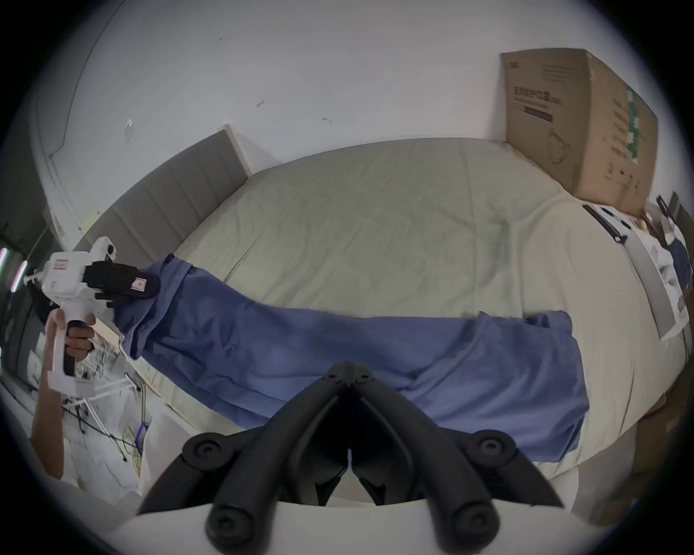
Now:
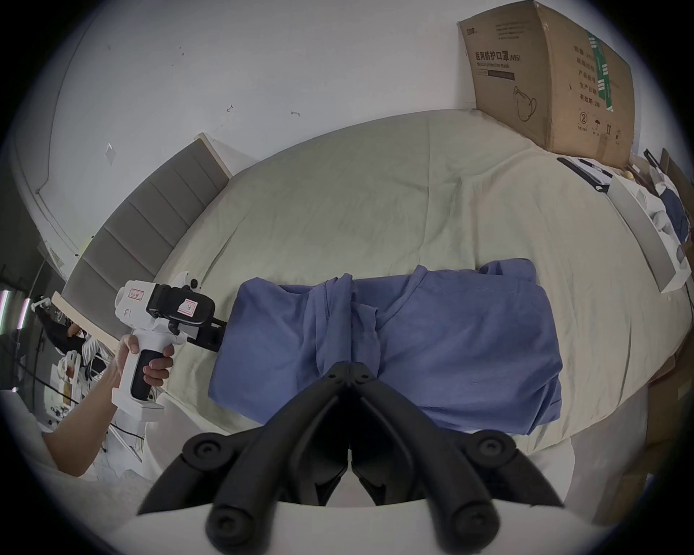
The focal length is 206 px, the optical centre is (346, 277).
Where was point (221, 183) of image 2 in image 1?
[240, 180]
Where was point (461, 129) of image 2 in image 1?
[496, 163]
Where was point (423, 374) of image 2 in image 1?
[481, 417]
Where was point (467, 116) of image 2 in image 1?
[499, 149]
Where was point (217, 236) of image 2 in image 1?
[237, 238]
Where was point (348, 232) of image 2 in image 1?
[397, 262]
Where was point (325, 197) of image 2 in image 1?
[366, 217]
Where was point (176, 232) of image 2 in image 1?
[188, 224]
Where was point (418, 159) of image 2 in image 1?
[460, 192]
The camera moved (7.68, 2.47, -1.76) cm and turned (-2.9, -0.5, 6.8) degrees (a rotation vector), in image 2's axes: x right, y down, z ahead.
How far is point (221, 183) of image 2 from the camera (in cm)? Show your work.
Match in image 1: (240, 180)
Lens distortion: too large to triangulate
Estimated depth ≈ 102.6 cm
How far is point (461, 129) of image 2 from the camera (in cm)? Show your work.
Match in image 1: (496, 163)
Lens distortion: too large to triangulate
Estimated depth ≈ 49.0 cm
